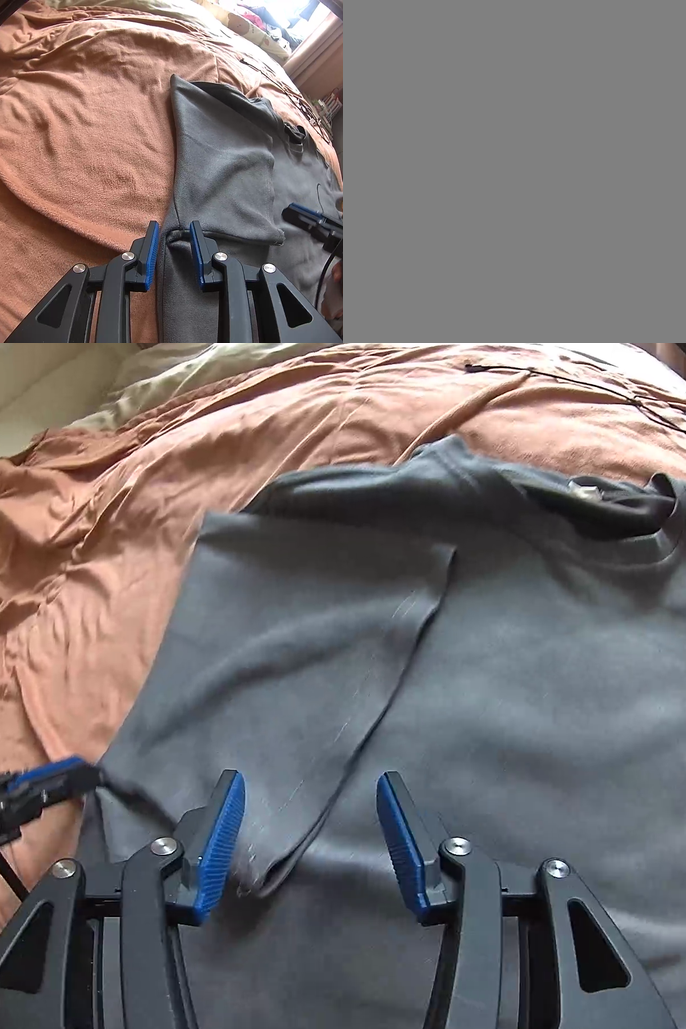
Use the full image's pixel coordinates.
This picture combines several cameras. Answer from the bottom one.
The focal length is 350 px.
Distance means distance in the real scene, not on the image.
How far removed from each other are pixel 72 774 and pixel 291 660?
0.471 feet

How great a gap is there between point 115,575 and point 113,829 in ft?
0.89

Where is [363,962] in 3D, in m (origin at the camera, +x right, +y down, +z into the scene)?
(0.011, 0.112, 0.113)

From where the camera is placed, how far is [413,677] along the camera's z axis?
166 mm

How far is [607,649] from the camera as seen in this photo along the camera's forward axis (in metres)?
0.14

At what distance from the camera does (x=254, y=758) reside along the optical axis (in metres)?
0.17

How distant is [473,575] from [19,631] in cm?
55.0

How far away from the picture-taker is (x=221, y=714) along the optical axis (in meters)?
0.18

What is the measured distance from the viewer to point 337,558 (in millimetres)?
206

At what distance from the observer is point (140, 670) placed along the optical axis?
23.3cm

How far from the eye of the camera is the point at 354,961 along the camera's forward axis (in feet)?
0.37

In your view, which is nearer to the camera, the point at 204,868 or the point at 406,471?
the point at 204,868

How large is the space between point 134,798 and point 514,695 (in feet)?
0.67

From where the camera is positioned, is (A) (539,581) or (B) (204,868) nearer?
(B) (204,868)

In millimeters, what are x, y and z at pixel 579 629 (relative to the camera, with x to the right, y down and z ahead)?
(120, -29, 152)

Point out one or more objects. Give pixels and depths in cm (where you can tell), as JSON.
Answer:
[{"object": "thin black cable", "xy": [657, 402]}, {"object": "orange blanket", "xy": [86, 533], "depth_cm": 36.5}, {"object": "grey T-shirt", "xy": [572, 676], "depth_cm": 14.4}]

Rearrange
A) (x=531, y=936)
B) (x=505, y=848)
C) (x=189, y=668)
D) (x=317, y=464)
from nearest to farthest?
(x=531, y=936) < (x=505, y=848) < (x=189, y=668) < (x=317, y=464)

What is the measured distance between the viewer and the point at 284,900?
13.3cm
